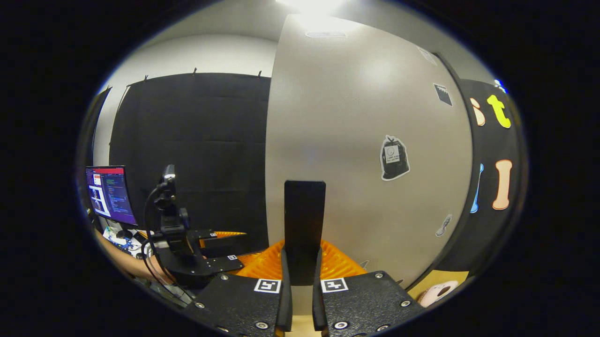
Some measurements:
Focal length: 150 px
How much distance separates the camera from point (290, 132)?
6.0 inches
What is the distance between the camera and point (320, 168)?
5.8 inches
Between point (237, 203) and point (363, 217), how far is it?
36.5 inches
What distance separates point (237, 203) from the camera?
35.7 inches
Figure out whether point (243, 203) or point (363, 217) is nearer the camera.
Point (363, 217)
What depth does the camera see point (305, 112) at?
6.0 inches
